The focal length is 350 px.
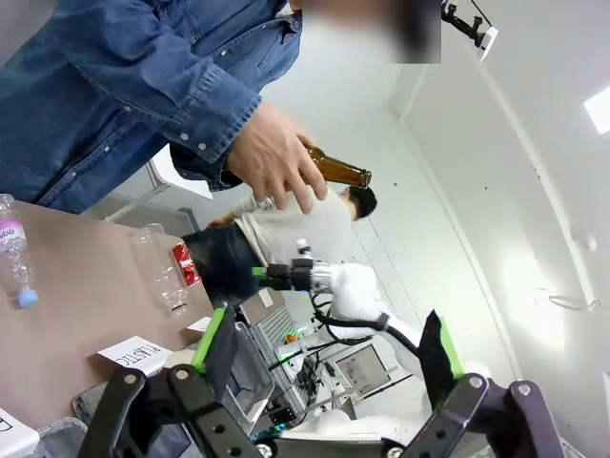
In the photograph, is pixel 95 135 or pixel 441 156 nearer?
pixel 95 135

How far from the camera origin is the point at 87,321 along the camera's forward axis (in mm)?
521

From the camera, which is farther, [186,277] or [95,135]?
[186,277]

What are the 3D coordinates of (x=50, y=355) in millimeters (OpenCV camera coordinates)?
(-386, 184, 400)

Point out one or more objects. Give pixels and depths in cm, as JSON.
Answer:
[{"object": "red can", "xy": [184, 265], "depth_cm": 98.9}]

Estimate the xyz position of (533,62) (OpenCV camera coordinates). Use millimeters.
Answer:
(1250, -939, 1432)

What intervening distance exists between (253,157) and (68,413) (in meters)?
0.459

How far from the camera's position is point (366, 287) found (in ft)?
2.926

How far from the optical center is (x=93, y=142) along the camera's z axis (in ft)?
1.752

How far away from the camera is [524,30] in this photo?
1353 mm

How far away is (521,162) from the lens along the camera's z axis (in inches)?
78.72

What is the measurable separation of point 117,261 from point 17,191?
287 millimetres

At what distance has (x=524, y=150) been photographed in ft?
6.286

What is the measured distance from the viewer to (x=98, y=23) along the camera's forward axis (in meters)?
0.312

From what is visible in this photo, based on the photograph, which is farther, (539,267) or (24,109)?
(539,267)

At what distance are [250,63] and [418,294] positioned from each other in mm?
3417

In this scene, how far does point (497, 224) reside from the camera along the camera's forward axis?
8.885ft

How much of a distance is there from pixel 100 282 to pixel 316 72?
8.334 feet
